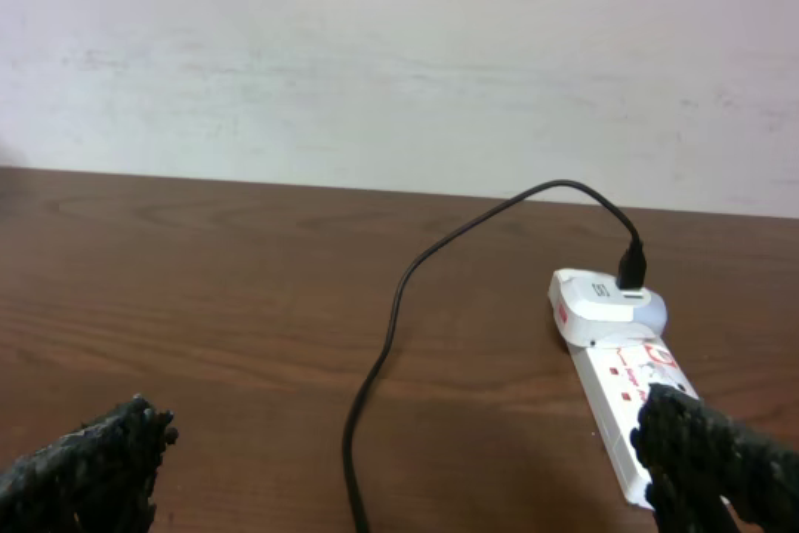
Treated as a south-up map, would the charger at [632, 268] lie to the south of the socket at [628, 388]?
yes

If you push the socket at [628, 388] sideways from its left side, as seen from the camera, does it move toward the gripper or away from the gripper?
away from the gripper

